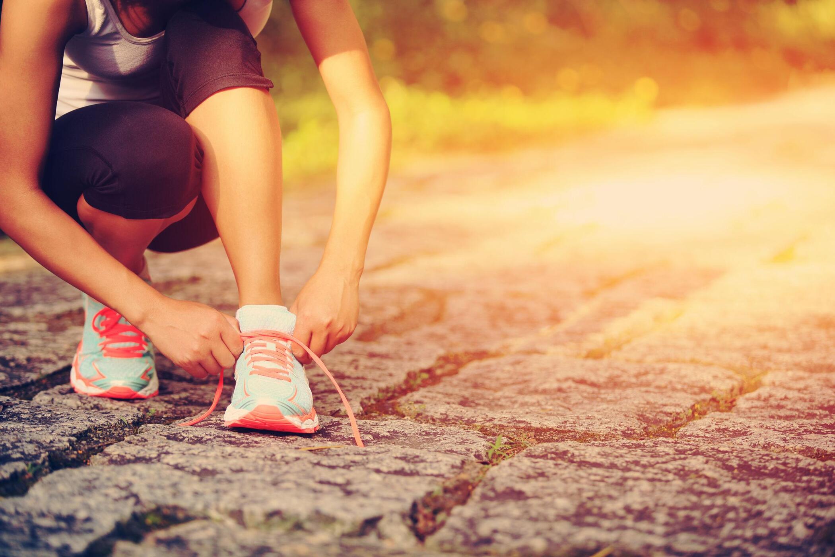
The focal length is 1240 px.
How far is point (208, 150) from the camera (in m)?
1.361
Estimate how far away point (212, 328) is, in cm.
128.4
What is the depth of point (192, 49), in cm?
136.9
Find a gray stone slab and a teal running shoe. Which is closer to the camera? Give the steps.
Gray stone slab: at (571, 397), depth ≈ 144.9 cm
Teal running shoe: at (270, 376), depth ≈ 128.2 cm
Comparison: 128.2 < 144.9
Closer: teal running shoe
